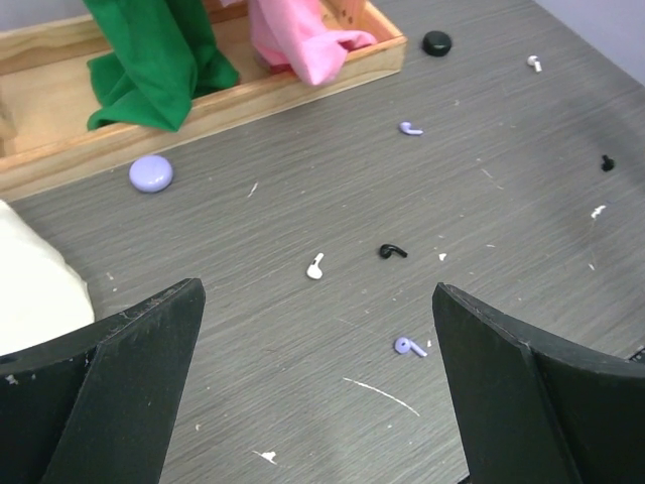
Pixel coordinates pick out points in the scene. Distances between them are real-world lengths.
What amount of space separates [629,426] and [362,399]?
1.126 feet

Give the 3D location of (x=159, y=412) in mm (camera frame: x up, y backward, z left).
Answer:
(-47, -109, 45)

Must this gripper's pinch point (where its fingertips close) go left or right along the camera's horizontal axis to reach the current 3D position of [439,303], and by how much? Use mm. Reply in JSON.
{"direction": "right", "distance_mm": 44}

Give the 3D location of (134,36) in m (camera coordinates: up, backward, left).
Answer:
(0.195, -0.369, 0.178)

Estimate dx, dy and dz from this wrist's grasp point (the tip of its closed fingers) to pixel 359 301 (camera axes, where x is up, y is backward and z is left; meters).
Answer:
(-0.046, -0.276, -0.041)

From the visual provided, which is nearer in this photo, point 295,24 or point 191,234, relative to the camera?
point 295,24

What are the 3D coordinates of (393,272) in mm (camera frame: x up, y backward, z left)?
(-33, -446, -80)

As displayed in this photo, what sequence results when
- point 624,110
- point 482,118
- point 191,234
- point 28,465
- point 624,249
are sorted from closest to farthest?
point 28,465 < point 191,234 < point 624,249 < point 482,118 < point 624,110

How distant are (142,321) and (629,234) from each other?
0.595 meters

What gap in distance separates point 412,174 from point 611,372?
473 mm

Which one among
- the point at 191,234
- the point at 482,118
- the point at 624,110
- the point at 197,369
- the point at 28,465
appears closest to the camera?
the point at 28,465

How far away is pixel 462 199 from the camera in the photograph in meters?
0.506

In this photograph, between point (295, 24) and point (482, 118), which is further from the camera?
point (482, 118)

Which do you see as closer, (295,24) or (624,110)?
(295,24)

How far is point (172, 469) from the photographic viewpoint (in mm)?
336

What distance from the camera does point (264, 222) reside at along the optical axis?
46.5 cm

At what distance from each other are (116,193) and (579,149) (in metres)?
0.633

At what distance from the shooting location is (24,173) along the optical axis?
429mm

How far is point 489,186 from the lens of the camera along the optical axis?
1.707 ft

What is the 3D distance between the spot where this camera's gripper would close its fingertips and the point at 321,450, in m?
0.265

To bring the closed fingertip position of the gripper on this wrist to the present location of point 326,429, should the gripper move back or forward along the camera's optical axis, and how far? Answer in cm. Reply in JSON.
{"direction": "forward", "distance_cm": 21.3}

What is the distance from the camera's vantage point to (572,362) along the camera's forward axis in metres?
0.073

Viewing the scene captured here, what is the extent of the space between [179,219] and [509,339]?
1.392 feet

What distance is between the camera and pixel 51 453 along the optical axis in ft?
0.224

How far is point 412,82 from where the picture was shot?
1.997 ft

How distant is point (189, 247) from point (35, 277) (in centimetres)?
14.4

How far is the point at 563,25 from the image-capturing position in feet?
2.374
